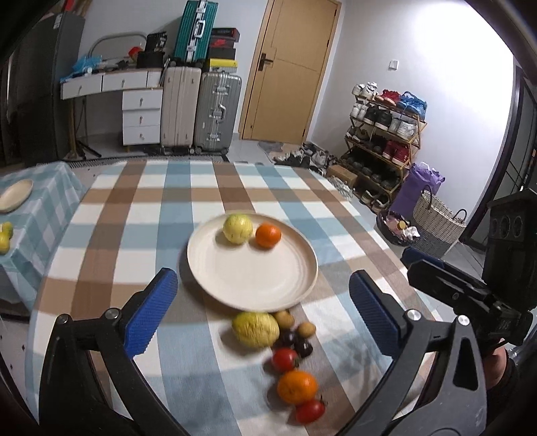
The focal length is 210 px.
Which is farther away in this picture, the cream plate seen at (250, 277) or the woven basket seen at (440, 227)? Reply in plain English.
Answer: The woven basket, it's more distant.
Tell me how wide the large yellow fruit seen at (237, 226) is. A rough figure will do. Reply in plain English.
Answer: roughly 55 millimetres
